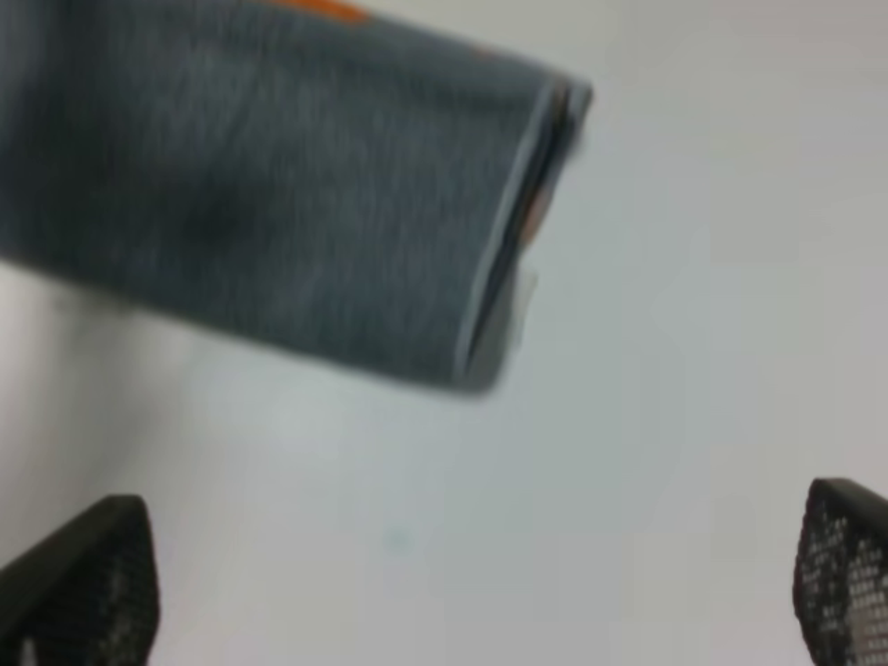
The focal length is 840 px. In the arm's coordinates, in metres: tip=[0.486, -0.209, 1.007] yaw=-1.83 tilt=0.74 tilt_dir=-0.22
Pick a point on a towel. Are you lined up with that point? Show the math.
Towel: pixel (310, 176)
Spot straight below the gripper: (453, 607)
Offset right in the image ≈ -0.068 m
Offset up in the image ≈ 0.200 m
Image right, in the arm's axes = (cos(yaw), sin(yaw)) = (cos(-1.83), sin(-1.83)) = (-0.256, -0.967)
Image up, in the arm's axes = (-sin(yaw), cos(yaw)) = (0.967, -0.256)
Move = offset right × image right + offset up × image up = -0.068 × (-0.256, -0.967) + 0.200 × (0.967, -0.256) = (0.211, 0.015) m
Target = tip + move = (0.486, -0.209) + (0.211, 0.015) = (0.697, -0.194) m
Distance to move = √(0.211² + 0.015²) = 0.212 m
Lined up (within 0.02 m)? 0.212 ≥ 0.02, so no
